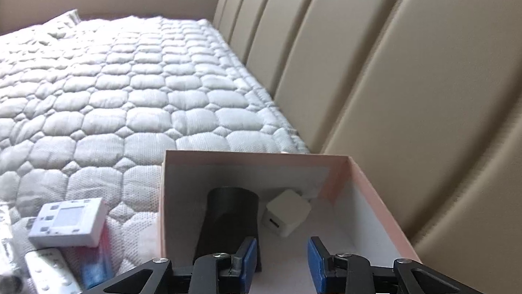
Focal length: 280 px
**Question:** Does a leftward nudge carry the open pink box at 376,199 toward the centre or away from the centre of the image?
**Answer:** Toward the centre

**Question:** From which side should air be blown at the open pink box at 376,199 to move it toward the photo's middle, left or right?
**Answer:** Right

